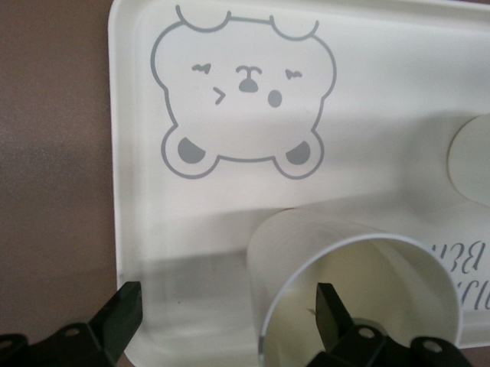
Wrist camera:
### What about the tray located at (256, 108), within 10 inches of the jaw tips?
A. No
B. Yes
B. Yes

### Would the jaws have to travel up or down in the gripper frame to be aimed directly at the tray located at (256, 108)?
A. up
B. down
A. up

